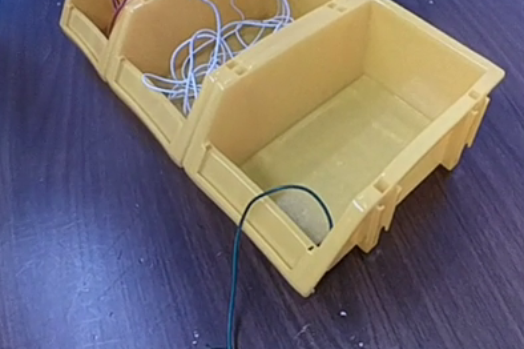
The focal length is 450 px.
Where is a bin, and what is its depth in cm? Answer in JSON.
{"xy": [366, 99], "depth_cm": 35.6}
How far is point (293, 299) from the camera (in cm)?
26.8
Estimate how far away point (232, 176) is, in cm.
26.7
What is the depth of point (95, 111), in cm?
35.9
